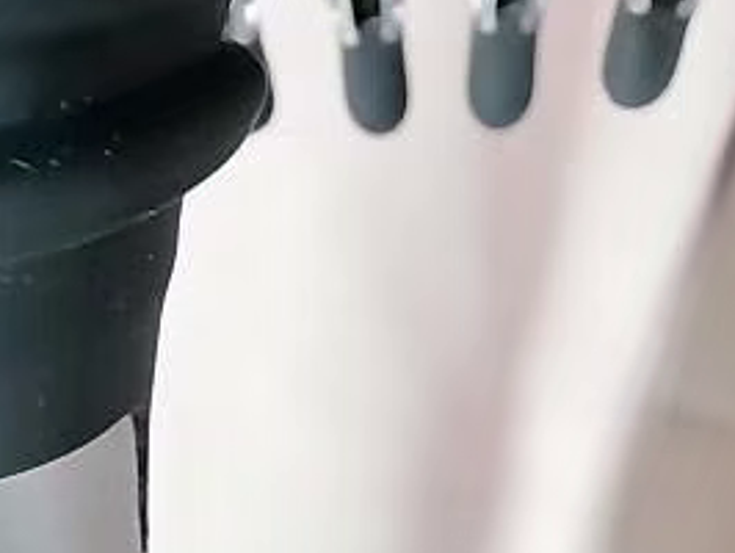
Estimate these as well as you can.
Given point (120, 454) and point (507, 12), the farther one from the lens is point (507, 12).
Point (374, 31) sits seventeen centimetres from the camera.
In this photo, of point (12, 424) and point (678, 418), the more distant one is point (678, 418).
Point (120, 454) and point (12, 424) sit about one centimetre from each other.
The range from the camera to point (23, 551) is seven centimetres.
